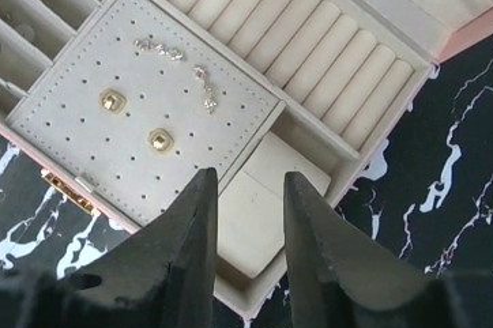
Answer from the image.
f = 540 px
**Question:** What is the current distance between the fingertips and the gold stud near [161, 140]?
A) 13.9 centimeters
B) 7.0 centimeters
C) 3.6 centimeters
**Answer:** A

